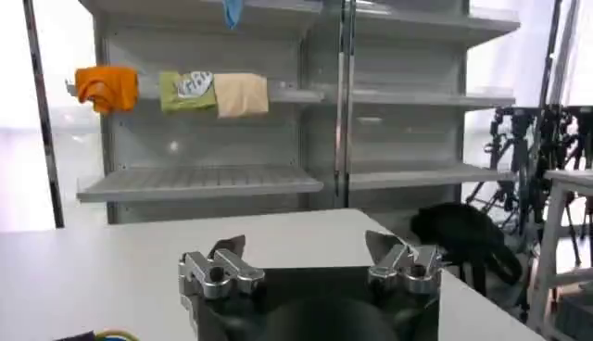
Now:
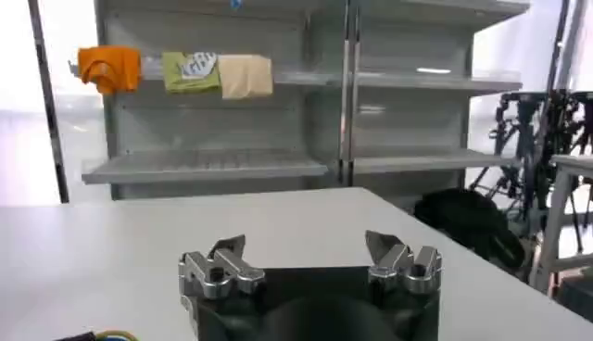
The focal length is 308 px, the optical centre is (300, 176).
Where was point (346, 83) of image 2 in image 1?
[341, 101]
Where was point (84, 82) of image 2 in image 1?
[81, 101]
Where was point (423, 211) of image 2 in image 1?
[419, 226]
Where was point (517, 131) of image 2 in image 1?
[512, 145]
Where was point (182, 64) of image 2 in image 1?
[178, 83]
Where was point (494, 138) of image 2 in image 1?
[489, 152]
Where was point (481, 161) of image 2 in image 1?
[477, 176]
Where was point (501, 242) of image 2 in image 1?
[497, 257]
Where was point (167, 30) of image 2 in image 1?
[164, 48]
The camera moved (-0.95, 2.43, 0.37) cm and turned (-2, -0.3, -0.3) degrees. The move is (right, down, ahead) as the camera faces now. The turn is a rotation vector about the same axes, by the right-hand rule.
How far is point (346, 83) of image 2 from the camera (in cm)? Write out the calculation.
Match in image 1: (341, 101)
Lens distortion: small
Without the rotation = (341, 101) rotated by (2, 0.3, 0.3) degrees = (343, 90)
Parallax in y = 90 - 83 = 7 px, too small to triangulate
Depth by eye ~ 111.3 cm
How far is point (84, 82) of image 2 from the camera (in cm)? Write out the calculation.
Match in image 1: (81, 101)
Lens distortion: small
Without the rotation = (81, 101) rotated by (2, 0.3, 0.3) degrees = (82, 89)
Parallax in y = 89 - 82 = 7 px, too small to triangulate
Depth by eye ~ 101.0 cm
